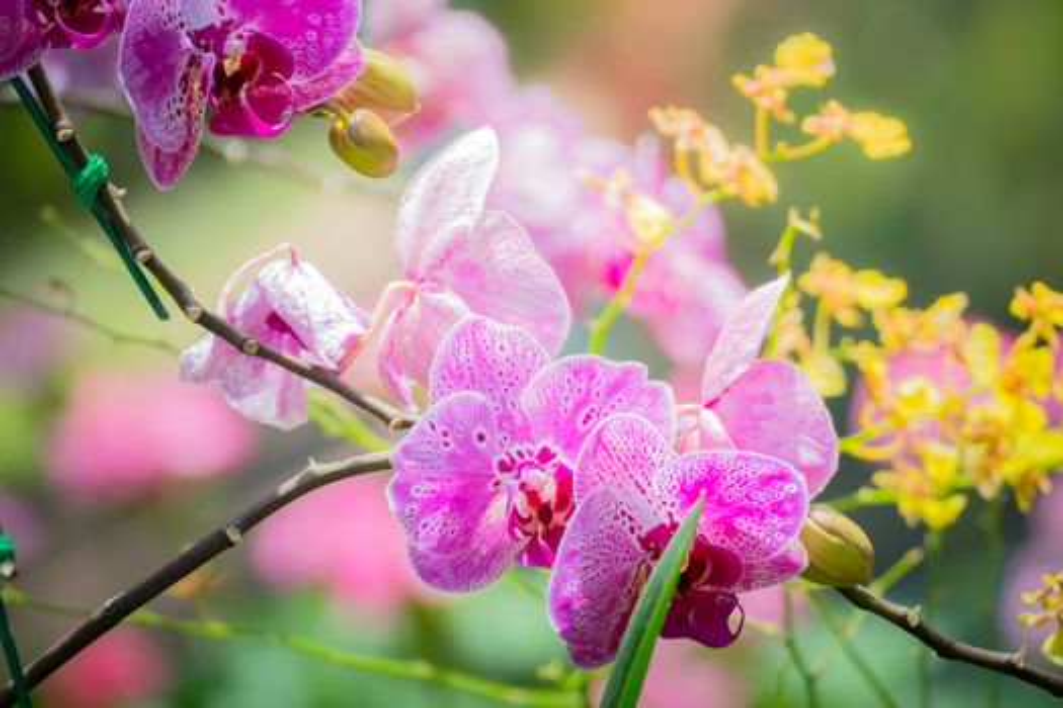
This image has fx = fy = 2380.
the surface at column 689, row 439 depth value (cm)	77
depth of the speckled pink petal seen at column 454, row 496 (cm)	73
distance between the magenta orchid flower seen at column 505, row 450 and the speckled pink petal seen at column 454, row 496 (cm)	2
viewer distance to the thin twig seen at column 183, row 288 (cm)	73
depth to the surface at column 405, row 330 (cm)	80
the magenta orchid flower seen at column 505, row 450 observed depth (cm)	74
